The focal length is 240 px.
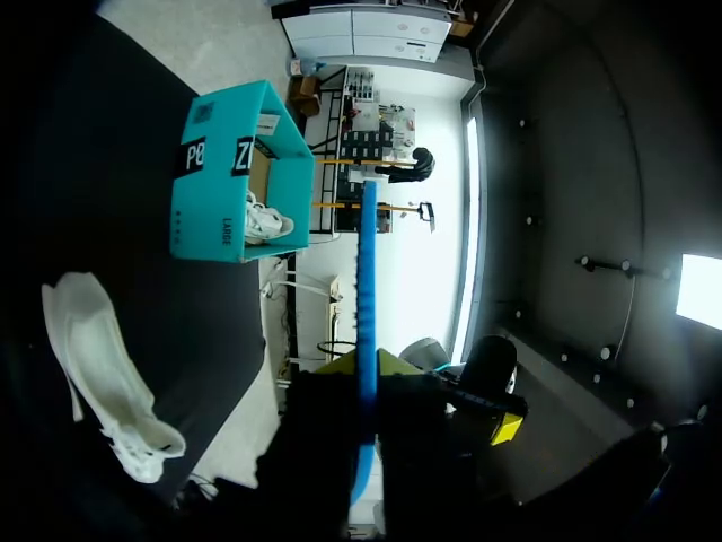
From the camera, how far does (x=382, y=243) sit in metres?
3.133

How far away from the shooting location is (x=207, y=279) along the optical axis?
40.9 centimetres

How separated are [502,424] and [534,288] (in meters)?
3.311

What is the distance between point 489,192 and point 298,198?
2.993 m

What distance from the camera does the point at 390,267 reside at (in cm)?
316.6

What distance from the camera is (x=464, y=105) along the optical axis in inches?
118.31

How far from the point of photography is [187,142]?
26.6cm

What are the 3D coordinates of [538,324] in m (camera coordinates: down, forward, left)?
(0.785, 2.482, -2.285)

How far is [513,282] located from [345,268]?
95.10 inches

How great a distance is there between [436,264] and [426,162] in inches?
57.14

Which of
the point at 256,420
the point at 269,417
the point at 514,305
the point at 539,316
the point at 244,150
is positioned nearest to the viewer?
the point at 244,150

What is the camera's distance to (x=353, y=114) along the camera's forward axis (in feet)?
8.574

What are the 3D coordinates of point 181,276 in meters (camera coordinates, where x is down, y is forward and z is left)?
(0.019, 0.324, 0.326)

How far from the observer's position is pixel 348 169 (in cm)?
271.0

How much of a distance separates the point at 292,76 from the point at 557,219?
3780mm

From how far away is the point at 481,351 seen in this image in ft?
0.880

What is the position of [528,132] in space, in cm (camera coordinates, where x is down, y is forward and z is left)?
(-197.4, 251.0, -240.9)

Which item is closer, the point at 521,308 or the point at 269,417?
the point at 269,417

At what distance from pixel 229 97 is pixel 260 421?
8.938 feet

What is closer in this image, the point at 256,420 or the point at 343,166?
the point at 256,420

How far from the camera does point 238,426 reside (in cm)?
150.1

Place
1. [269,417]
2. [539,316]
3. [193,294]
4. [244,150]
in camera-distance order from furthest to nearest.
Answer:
[539,316] > [269,417] > [193,294] > [244,150]

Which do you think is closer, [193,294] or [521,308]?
[193,294]
